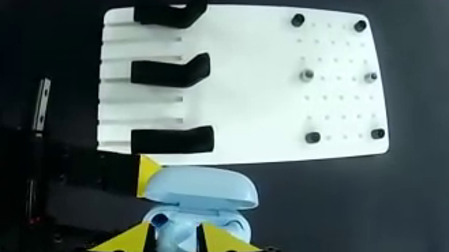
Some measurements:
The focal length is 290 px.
Along the camera's depth axis, the lid @ column 209, row 188 relative to the white board @ column 257, row 102 is closer.
Toward the white board @ column 257, row 102, the lid @ column 209, row 188 must move in the image in this vertical direction: up.
